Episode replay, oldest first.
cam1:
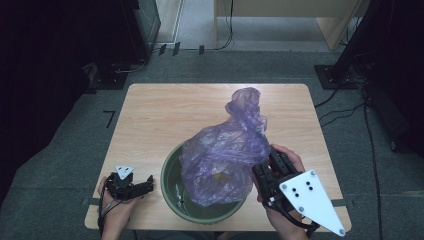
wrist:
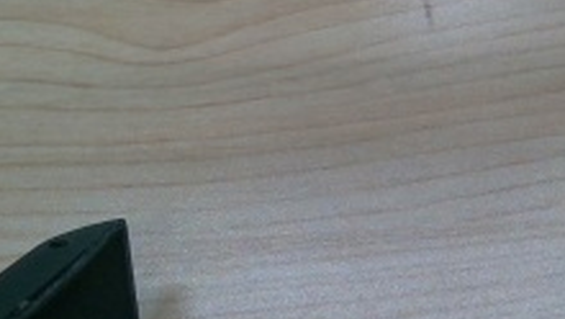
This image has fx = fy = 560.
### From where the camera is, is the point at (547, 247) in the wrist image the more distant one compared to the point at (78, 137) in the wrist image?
no

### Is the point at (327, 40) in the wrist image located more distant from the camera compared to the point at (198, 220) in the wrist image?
yes

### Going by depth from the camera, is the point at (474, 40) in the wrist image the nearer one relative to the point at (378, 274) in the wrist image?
no

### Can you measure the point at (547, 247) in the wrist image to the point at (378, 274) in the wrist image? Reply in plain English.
The point at (547, 247) in the wrist image and the point at (378, 274) in the wrist image are 3.2 cm apart.

